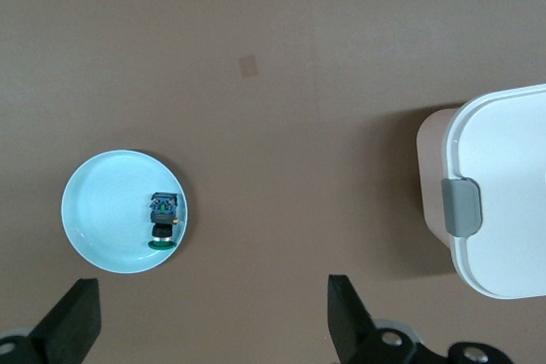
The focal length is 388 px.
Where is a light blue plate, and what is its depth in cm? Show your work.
Location: (98, 214)
Endpoints: (61, 211), (187, 211)
Size in the image = 187 - 61 = 126 px
Actual size: about 18.6 cm
Distance from the camera = focal length * actual size / size in the image = 388 * 18.6 / 126 = 57.3 cm
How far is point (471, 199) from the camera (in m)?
0.421
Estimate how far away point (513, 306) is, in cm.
59.0
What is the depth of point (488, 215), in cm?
42.4
